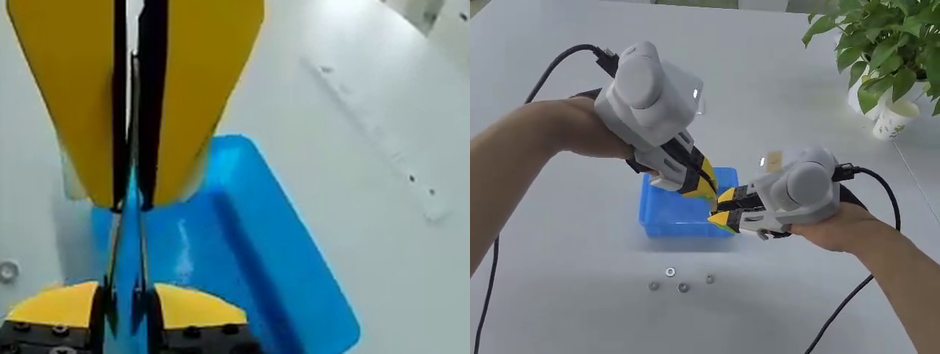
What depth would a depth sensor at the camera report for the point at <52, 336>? The photo places the point at <52, 336> at a depth of 0.072 meters.
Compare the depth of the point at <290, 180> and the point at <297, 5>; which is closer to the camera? Comparing the point at <290, 180> with the point at <297, 5>, the nearer to the camera is the point at <290, 180>.
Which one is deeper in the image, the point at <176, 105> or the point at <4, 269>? From the camera's viewpoint, the farther of the point at <4, 269> and the point at <176, 105> is the point at <4, 269>.
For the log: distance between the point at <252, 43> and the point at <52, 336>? The distance from the point at <252, 43> to the point at <52, 336> is 0.077 meters.
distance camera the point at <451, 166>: The depth of the point at <451, 166> is 0.471 meters.
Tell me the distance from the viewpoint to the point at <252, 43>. Looking through the camera, the point at <252, 43> is about 0.073 meters away.
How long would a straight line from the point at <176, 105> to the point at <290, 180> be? Straight-line distance, the point at <176, 105> to the point at <290, 180>: 0.276 meters.
